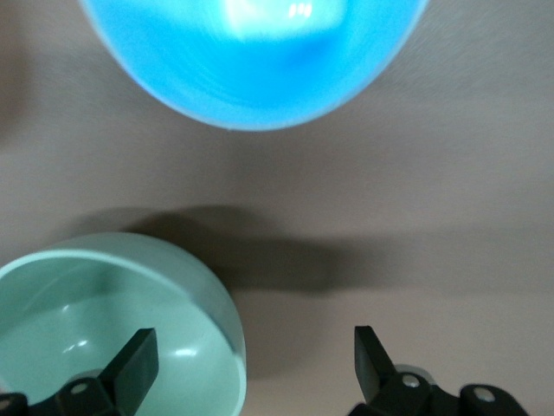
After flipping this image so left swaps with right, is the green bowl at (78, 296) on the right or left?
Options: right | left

right

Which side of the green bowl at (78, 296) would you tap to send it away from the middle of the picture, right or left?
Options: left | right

right

